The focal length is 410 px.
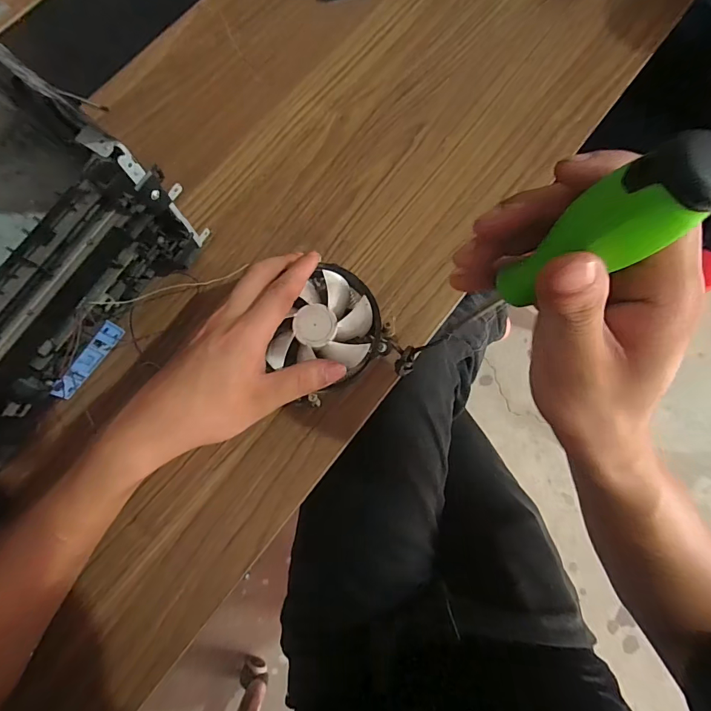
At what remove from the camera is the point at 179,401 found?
0.24 meters

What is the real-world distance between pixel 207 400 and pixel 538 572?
386mm

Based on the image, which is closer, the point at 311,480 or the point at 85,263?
the point at 85,263

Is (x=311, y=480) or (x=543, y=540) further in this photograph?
(x=543, y=540)

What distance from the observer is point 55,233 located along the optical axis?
229 millimetres

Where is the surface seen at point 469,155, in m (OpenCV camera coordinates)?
(0.111, -0.198, 0.400)

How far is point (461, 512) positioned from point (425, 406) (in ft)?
0.44

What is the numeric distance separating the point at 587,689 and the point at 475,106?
55.2cm

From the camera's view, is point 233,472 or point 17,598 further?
point 233,472

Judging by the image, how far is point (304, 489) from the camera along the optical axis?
0.34m

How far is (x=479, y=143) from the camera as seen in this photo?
402mm

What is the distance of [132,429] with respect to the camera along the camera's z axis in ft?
0.76

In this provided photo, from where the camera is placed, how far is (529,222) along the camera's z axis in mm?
171

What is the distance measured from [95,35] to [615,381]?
3.326 ft

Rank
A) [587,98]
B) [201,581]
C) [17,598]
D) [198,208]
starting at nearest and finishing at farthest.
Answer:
1. [17,598]
2. [201,581]
3. [198,208]
4. [587,98]

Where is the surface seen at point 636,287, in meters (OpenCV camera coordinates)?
(0.109, -0.027, 0.165)

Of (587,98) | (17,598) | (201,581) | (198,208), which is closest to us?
(17,598)

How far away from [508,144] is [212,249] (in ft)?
1.01

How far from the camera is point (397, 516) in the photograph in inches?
16.58

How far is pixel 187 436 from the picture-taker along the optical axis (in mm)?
242

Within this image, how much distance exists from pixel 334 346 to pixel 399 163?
216mm

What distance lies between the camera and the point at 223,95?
401mm

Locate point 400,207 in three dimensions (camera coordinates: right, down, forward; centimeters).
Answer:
(4.1, -14.2, 38.6)
